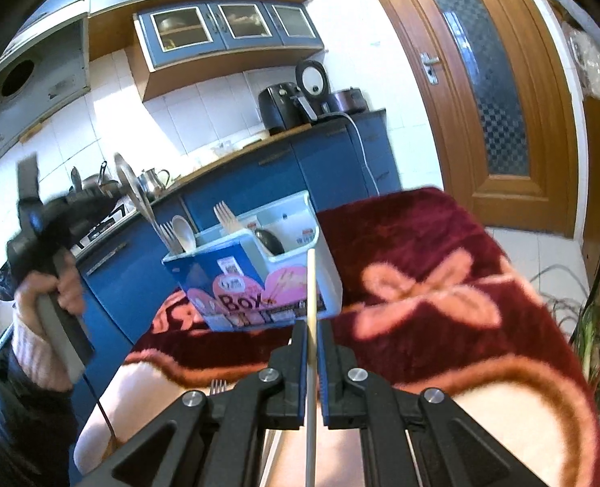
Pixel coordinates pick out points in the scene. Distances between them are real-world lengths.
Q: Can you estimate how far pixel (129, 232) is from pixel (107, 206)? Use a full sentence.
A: Measured in 3D, the distance from pixel (107, 206) to pixel (129, 232) is 43.3 cm.
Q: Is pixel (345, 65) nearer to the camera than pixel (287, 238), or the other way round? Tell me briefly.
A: Depth-wise, of pixel (287, 238) and pixel (345, 65), the nearer is pixel (287, 238).
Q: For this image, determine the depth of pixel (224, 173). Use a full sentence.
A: From where the picture was taken, pixel (224, 173) is about 75.4 cm away.
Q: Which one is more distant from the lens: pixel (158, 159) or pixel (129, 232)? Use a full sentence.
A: Looking at pixel (158, 159) and pixel (129, 232), the one further back is pixel (158, 159).
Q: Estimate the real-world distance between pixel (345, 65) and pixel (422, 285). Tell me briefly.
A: Between pixel (345, 65) and pixel (422, 285), the distance is 155.4 cm.
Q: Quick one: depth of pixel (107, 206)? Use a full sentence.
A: From the viewpoint of this photo, pixel (107, 206) is 22.2 cm away.
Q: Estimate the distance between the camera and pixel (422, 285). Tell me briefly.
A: The range from the camera to pixel (422, 285) is 25.5 cm.
